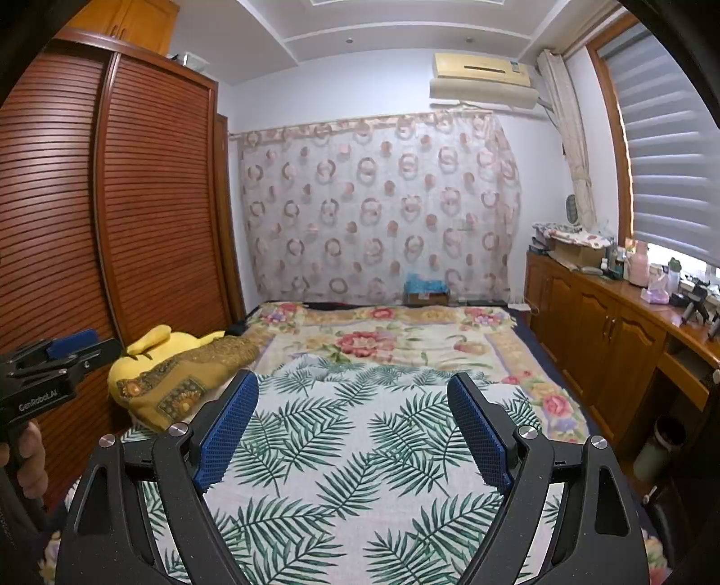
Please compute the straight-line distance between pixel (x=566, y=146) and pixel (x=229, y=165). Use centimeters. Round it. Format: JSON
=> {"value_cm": 275}
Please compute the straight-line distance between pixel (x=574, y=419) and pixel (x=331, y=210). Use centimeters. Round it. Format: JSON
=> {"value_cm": 203}
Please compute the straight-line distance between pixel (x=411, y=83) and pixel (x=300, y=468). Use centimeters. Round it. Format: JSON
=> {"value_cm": 241}
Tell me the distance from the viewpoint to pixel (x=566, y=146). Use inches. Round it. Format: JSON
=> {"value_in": 54}
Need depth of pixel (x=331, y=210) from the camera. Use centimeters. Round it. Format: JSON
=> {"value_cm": 210}
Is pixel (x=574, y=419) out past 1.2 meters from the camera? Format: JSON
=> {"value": false}
